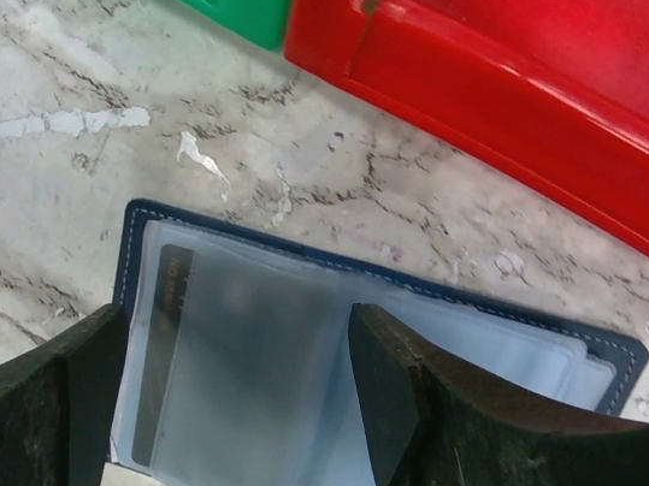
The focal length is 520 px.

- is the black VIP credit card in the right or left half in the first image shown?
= left
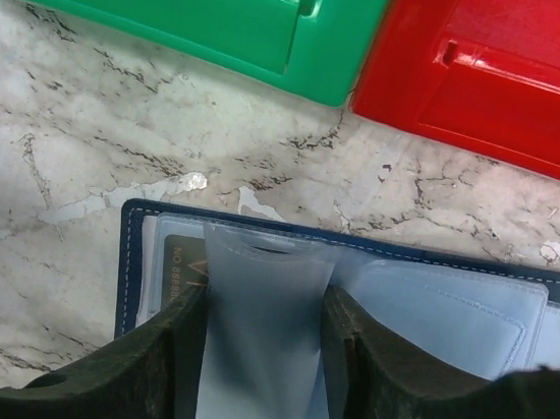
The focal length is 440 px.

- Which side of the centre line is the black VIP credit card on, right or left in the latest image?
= left
